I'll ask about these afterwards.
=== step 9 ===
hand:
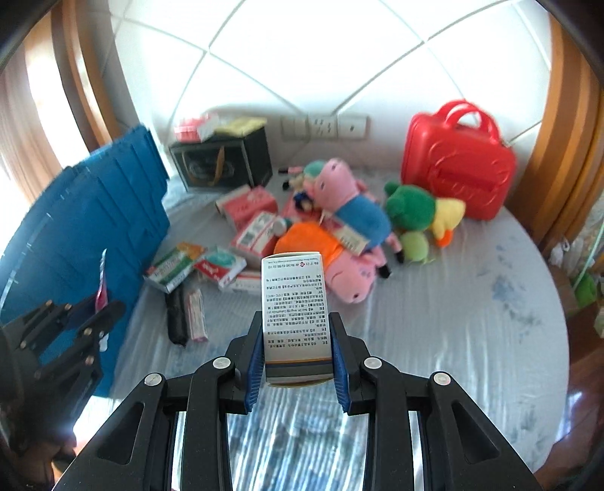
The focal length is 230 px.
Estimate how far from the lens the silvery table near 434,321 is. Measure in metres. around 0.367 m
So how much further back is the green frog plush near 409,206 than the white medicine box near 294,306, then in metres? around 0.326 m
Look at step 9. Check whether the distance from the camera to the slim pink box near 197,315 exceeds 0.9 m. nope
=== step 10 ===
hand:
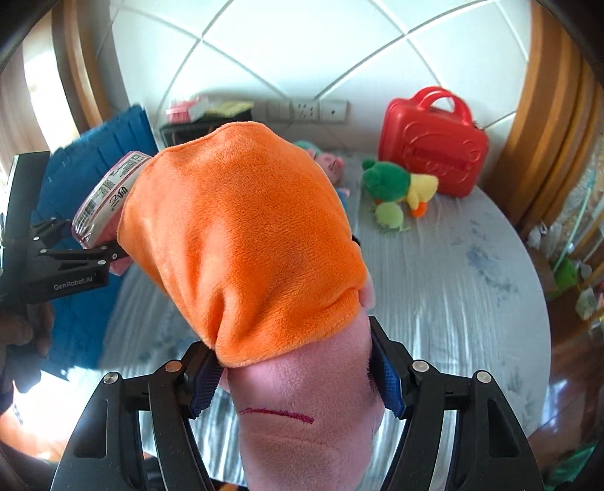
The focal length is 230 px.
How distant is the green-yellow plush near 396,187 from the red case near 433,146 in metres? around 0.170 m
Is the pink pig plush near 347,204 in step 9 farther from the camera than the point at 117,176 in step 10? yep
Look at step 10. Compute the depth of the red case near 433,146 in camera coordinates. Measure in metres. around 0.466 m
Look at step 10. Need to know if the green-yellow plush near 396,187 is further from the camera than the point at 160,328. yep
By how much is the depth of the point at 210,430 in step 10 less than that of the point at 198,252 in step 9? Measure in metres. 0.222 m
